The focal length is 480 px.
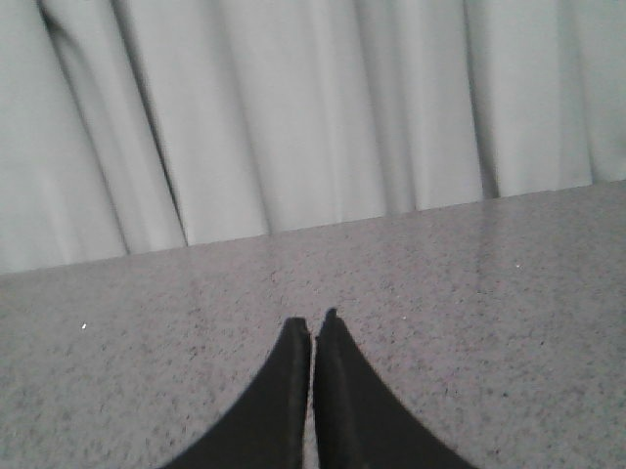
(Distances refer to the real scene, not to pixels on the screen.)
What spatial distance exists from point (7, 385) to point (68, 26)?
0.37 meters

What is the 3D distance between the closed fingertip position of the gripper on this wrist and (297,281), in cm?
36.2

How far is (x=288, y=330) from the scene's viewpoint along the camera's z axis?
104 millimetres

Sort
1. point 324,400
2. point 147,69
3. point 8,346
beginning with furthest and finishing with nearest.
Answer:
point 147,69 → point 8,346 → point 324,400

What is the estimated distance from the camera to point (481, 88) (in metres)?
0.62

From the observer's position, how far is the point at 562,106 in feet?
2.00

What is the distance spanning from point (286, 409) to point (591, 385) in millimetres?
289

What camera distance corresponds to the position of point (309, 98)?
22.82 inches

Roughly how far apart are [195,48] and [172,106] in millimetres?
70

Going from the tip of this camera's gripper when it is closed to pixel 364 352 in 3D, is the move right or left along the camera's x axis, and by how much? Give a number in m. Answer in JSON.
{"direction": "right", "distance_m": 0.037}

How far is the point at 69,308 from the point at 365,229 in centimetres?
33.2

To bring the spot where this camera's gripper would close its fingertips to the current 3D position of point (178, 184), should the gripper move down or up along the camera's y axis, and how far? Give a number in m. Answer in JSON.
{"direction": "up", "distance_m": 0.070}

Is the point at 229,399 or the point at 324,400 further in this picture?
the point at 229,399

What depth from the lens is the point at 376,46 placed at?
1.913 feet

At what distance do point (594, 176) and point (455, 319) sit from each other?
1.446ft

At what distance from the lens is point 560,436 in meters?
0.26

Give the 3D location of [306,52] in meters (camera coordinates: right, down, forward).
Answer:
(-0.008, -0.190, 0.564)

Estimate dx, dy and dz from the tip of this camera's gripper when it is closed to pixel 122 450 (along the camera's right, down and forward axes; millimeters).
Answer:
(-113, 107, 173)

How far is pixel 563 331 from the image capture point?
0.35 m

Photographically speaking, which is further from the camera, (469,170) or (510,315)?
(469,170)

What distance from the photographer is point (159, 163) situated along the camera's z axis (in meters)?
0.58

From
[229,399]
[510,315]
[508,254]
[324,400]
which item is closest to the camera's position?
[324,400]

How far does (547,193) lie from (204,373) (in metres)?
0.50

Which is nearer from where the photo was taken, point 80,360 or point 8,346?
point 80,360

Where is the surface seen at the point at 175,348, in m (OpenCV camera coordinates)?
(-0.111, 0.107, 0.390)

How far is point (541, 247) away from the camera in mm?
487

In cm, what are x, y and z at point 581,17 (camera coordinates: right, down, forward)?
(34.0, -25.2, 61.9)
